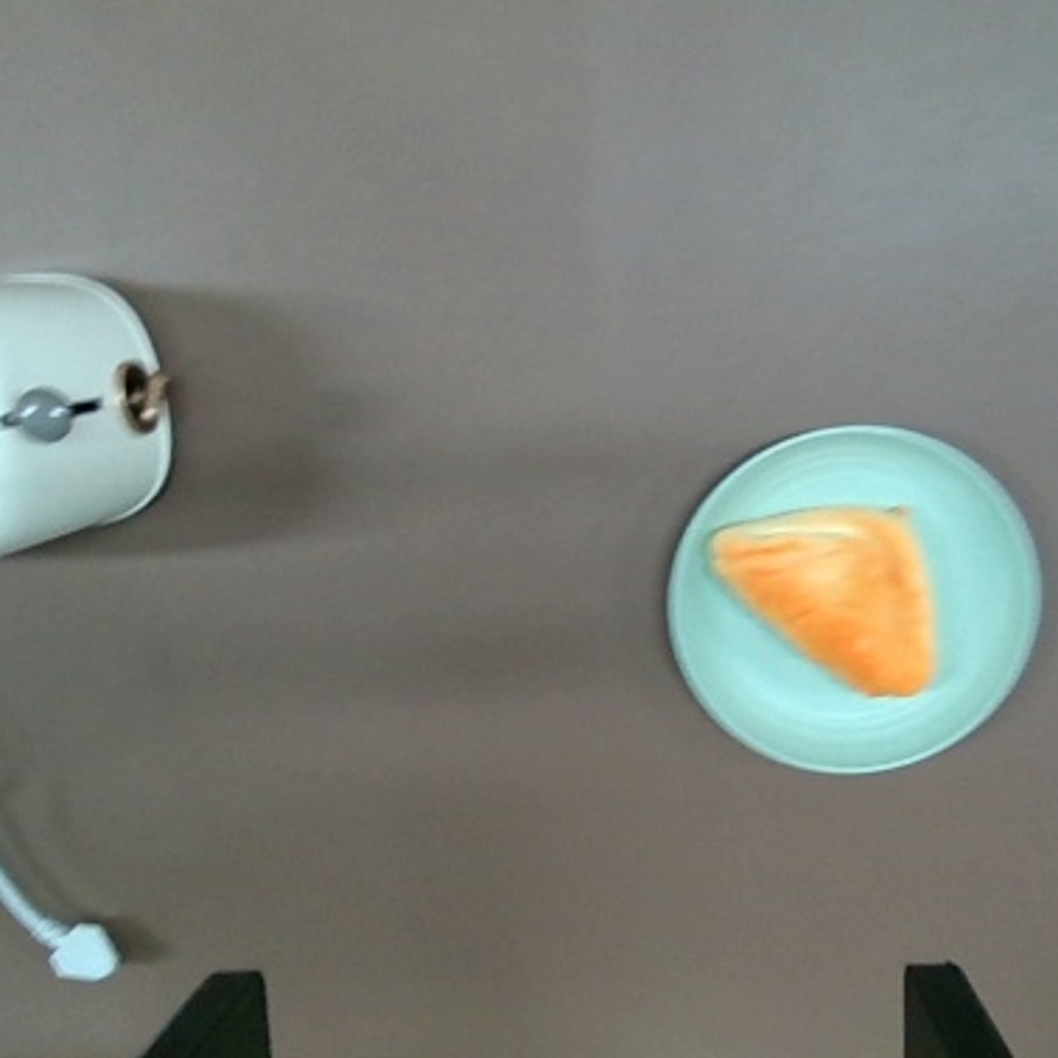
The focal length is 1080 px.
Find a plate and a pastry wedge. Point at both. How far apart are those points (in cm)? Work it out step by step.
Plate: at (986, 673), depth ≈ 61.1 cm
Pastry wedge: at (827, 597), depth ≈ 57.2 cm
Gap in the image plane ≈ 10.6 cm
Depth gap = 61.1 - 57.2 = 3.9 cm
Straight-line distance = √(gap in the image plane² + depth gap²) = √(10.6² + 3.9²) = 11.3 cm
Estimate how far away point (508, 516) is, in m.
0.617
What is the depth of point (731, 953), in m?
0.682
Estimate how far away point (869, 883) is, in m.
0.664
